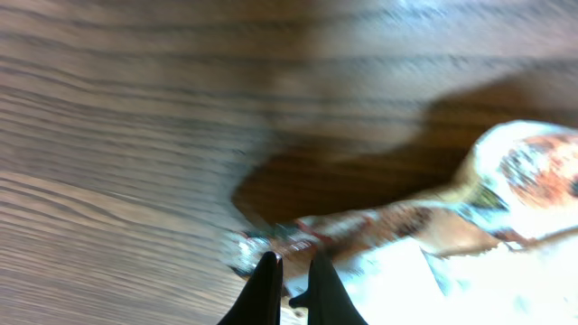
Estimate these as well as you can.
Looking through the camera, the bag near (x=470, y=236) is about 0.11 m away.
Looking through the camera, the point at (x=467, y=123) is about 0.10 m away.
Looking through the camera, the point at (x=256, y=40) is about 0.10 m away.
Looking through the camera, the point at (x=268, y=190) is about 0.13 m away.
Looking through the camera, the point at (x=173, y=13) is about 0.10 m away.
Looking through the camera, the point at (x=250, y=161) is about 0.12 m away.
